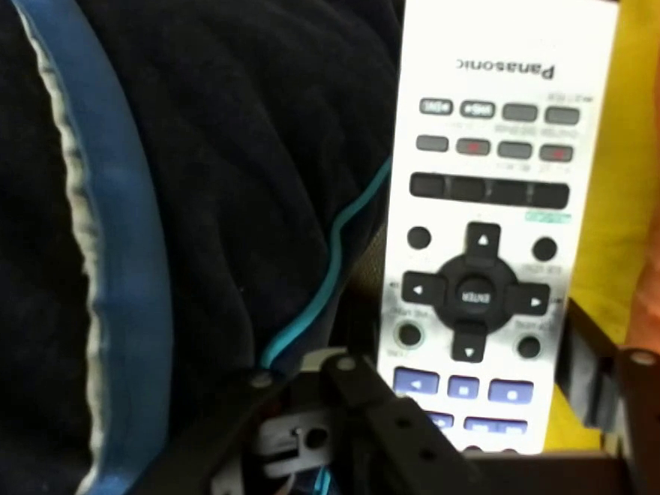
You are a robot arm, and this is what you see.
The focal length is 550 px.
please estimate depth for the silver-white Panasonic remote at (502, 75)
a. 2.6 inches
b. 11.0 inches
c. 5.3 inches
c. 5.3 inches
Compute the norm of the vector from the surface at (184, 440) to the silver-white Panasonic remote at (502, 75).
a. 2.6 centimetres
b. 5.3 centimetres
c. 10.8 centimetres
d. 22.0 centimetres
c. 10.8 centimetres
